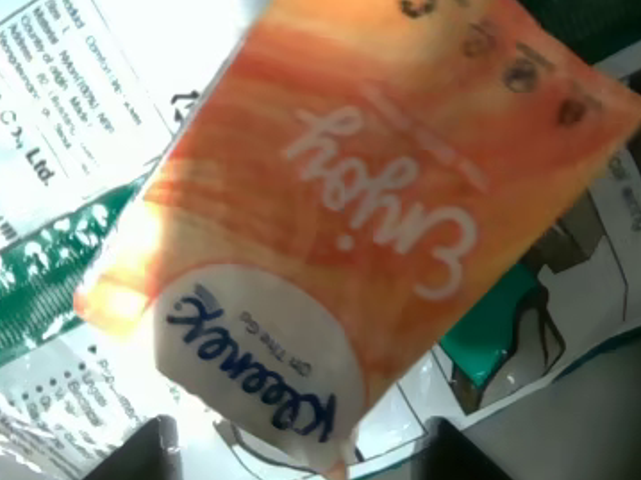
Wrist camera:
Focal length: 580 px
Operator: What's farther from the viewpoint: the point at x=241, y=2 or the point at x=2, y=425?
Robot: point at x=2, y=425
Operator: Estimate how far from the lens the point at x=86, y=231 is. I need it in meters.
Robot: 0.114
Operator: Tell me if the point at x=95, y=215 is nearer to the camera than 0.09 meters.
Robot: No
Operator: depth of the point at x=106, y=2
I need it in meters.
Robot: 0.102
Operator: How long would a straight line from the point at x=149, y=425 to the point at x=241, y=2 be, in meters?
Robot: 0.073
